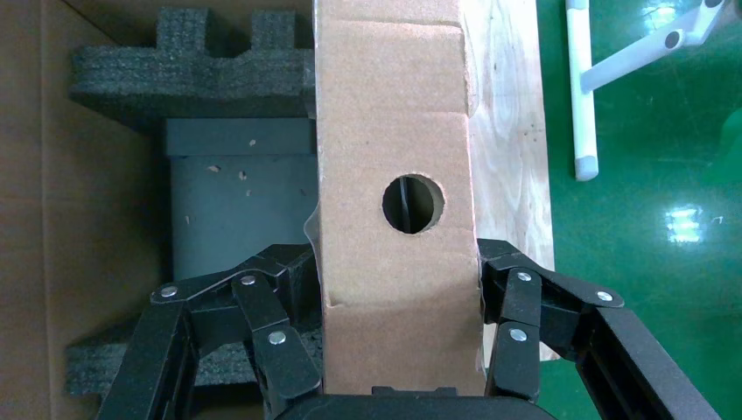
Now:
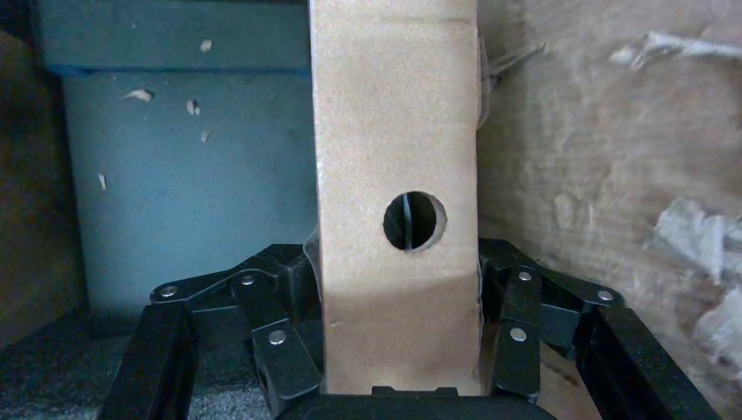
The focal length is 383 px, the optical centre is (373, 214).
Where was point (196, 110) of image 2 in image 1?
[244, 177]
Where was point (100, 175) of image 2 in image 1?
[186, 216]
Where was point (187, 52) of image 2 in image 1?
[242, 146]
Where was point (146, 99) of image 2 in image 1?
[216, 171]
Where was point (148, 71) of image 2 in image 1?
[218, 156]
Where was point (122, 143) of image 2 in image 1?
[200, 197]
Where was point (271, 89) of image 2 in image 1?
[289, 165]
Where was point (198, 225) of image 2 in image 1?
[241, 247]
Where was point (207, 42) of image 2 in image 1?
[253, 140]
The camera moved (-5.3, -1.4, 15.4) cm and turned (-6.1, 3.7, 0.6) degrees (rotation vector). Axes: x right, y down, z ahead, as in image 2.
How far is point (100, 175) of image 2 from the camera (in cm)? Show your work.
Same point in image 1: (186, 216)
Lens distortion: small
Corrected for the turn = (186, 216) rotated by (6.1, -3.7, -0.6) degrees = (153, 177)
Disparity in x = 153 - 100 = 53 px
Pixels from centre = 153 - 373 = -220 px
Depth = (focal length × move right - pixels from centre × move ahead) / disparity = (383 × (-5.3) - (-220) × 15.4) / 53 = (-2029.9 - (-3388)) / 53 = 1358.1 / 53 = 25.6 cm
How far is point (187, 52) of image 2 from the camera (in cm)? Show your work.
Same point in image 1: (242, 146)
Lens distortion: small
Corrected for the turn = (242, 146) rotated by (6.1, -3.7, -0.6) degrees = (209, 102)
Disparity in y = 102 - 52 = 50 px
Pixels from centre = 102 - 214 = -112 px
Depth = (focal length × move down - pixels from centre × move ahead) / disparity = (383 × (-1.4) - (-112) × 15.4) / 50 = (-536.2 - (-1724.8)) / 50 = 1188.6 / 50 = 23.8 cm
